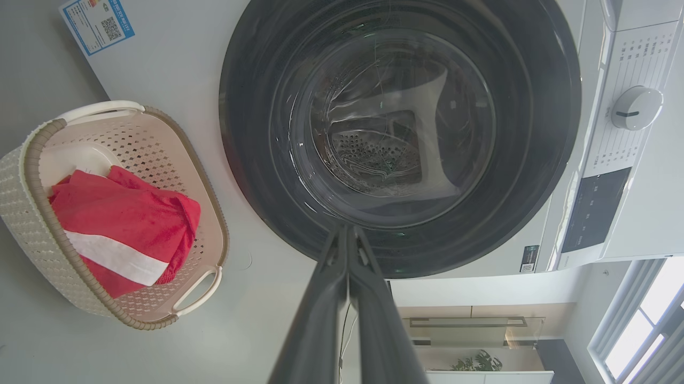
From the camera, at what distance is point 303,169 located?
417 mm

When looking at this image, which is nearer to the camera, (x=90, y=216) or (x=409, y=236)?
(x=90, y=216)

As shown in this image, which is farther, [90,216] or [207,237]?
[207,237]

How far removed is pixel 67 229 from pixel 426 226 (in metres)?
0.451

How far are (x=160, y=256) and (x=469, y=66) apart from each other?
449mm

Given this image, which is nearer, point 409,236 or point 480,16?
point 480,16

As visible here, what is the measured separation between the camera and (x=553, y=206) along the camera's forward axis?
0.356m

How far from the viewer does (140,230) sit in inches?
12.01

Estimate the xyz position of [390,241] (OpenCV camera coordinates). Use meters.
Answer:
(0.080, 0.087, 0.429)

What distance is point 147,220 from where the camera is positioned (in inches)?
12.06

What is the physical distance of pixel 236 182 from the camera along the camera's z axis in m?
0.390

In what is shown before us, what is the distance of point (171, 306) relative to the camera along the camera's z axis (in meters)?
0.353

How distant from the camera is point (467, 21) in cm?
28.6

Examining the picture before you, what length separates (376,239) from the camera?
43.2cm

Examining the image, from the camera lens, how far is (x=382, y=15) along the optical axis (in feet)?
0.985

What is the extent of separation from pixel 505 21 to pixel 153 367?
2.390ft

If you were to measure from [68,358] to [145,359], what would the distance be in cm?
13.2

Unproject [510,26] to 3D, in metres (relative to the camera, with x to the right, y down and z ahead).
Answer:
(0.174, -0.168, 0.265)

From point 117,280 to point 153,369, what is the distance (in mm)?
272

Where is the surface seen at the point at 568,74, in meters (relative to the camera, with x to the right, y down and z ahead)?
(0.238, -0.120, 0.267)

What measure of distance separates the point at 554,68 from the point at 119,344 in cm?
70.0
